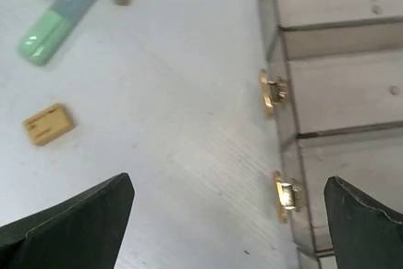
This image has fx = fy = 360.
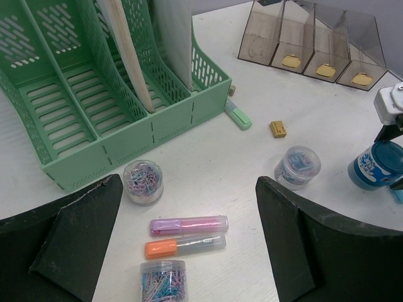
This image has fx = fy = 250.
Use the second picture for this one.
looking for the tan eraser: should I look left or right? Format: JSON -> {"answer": "right"}
